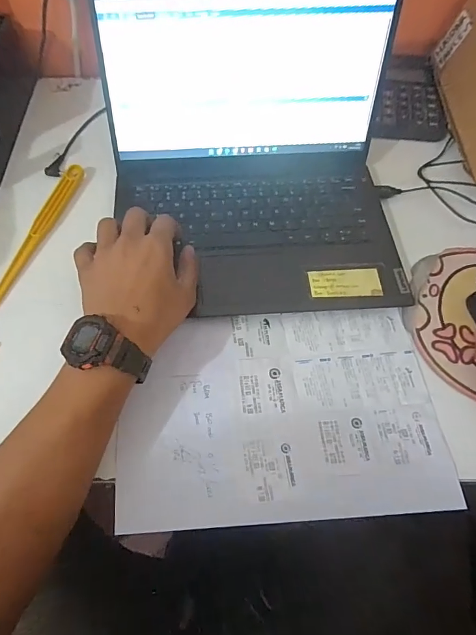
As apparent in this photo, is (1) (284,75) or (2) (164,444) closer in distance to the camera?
(2) (164,444)

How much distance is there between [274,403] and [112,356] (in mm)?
162

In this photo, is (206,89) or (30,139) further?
(30,139)

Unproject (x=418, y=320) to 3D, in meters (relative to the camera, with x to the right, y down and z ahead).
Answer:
(0.188, 0.004, 0.426)

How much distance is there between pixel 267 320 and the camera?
1.379 feet

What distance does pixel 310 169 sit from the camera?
0.51 metres

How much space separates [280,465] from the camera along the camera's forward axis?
348 millimetres

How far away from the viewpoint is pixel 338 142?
1.651 ft

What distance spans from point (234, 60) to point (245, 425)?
0.39 meters

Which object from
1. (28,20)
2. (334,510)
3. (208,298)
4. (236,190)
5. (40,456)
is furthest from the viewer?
(28,20)

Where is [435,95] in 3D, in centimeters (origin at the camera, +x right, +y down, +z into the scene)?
(27.3, -30.8, 57.3)

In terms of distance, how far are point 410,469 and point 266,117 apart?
41.3 centimetres

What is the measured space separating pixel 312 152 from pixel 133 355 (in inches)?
14.08

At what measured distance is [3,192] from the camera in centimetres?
47.8

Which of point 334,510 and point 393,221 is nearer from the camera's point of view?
point 334,510

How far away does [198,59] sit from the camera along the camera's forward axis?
0.43m

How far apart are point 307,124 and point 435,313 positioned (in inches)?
10.57

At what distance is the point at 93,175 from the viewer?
50.3cm

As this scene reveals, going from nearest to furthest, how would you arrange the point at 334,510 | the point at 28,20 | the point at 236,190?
the point at 334,510 → the point at 236,190 → the point at 28,20

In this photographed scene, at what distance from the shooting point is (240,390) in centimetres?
37.9

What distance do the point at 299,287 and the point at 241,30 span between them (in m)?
0.28

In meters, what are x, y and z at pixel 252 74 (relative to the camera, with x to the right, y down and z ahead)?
(0.015, -0.274, 0.451)

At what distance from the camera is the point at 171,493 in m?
0.33
